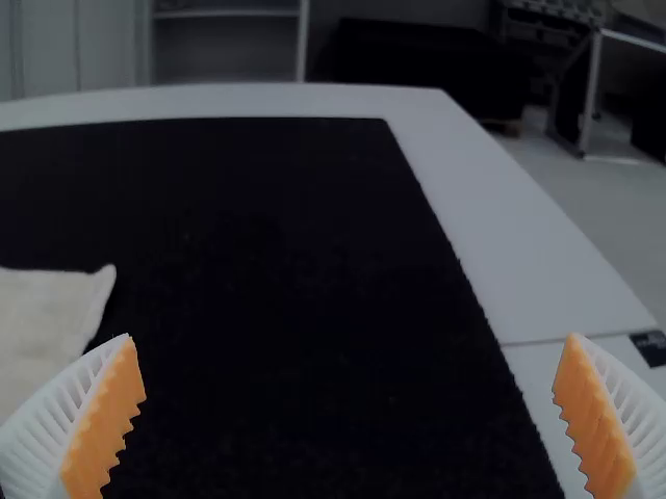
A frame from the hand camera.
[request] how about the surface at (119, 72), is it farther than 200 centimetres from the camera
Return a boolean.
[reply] true
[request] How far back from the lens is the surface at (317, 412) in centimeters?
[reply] 35 centimetres
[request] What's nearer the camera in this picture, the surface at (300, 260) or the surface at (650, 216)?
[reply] the surface at (300, 260)
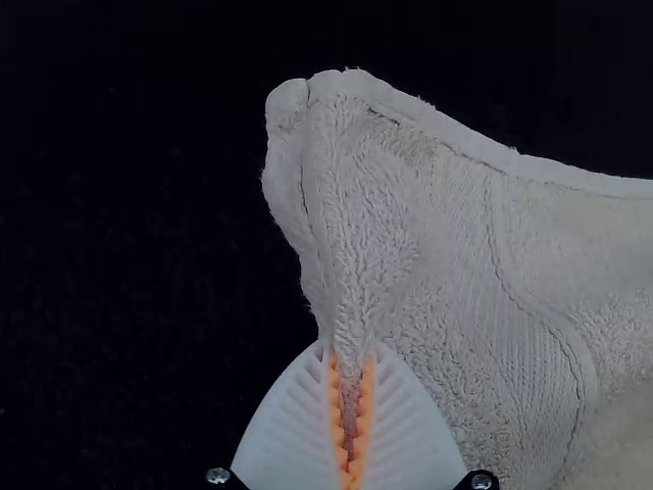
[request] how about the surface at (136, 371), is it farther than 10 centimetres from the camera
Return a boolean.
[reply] true
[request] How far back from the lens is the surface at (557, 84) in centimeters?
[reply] 30 centimetres
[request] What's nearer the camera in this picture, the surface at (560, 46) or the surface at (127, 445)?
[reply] the surface at (127, 445)
